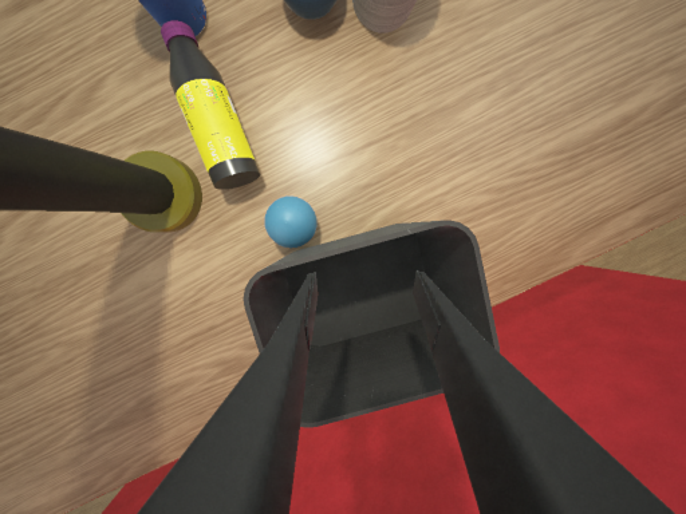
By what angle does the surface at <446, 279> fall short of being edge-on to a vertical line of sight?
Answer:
About 0°
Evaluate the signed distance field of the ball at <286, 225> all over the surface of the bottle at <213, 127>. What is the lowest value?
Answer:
About 36 millimeters
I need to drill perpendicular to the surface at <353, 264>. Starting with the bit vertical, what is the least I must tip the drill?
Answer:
About 0°
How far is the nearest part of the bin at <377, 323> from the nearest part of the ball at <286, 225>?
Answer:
About 5 millimeters
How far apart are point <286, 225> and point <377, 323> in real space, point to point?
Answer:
About 169 millimeters
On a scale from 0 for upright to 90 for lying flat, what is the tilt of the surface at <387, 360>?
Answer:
About 0°
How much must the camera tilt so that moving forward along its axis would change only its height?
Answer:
About 7°
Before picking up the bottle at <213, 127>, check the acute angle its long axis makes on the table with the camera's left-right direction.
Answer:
About 70°
